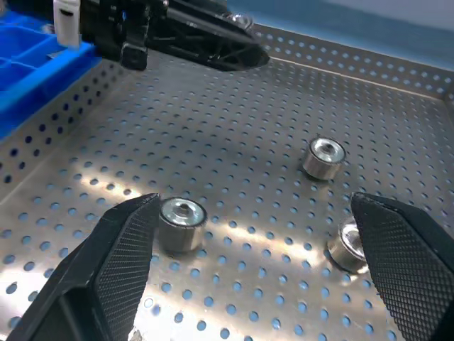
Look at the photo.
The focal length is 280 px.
1. Suppose another picture is butted against this photo's left edge. Is the blue tray at pixel (33,77) nearer that shared border than the opposite edge?
Yes
2. Which side edge of the image is the blue tray at pixel (33,77) close to, right or left?
Left
3. If air were blown at the metal roller from the photo's middle outward, which way would the metal roller be pushed, left or right?
Right
